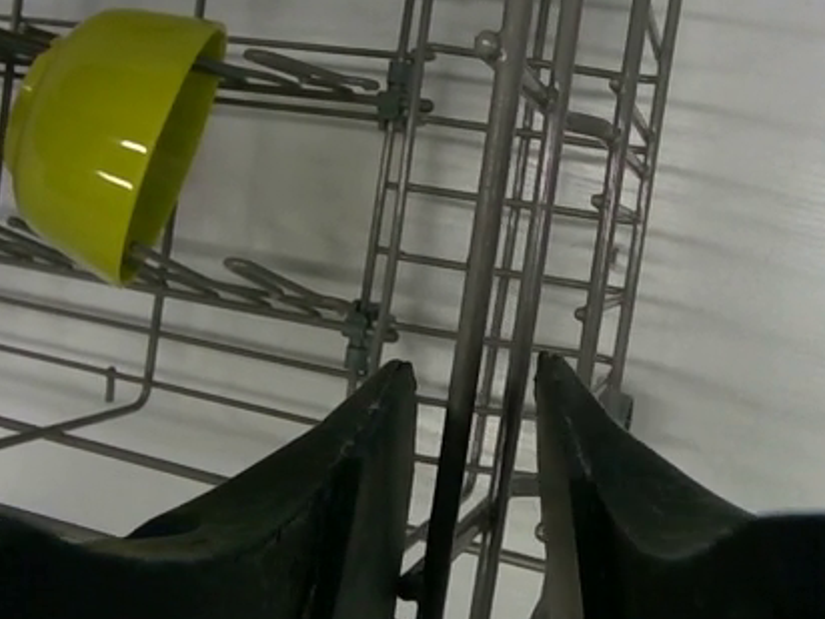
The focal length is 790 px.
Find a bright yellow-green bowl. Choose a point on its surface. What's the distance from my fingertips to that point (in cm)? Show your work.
Where the fingertips would meet: pixel (477, 373), depth: about 14.9 cm
Bright yellow-green bowl: pixel (111, 109), depth: about 26.1 cm
Ahead = object depth - fingertip depth = 26.1 - 14.9 = 11.2 cm
Right of the fingertips: about -12.6 cm
Down from the fingertips: about -7.3 cm
Straight-line distance = sqrt(ahead^2 + right^2 + down^2) = sqrt(11.2^2 + (-12.6)^2 + (-7.3)^2) = 18.4 cm
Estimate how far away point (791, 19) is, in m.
0.331
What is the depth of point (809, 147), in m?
0.331
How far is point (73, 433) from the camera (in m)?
0.429
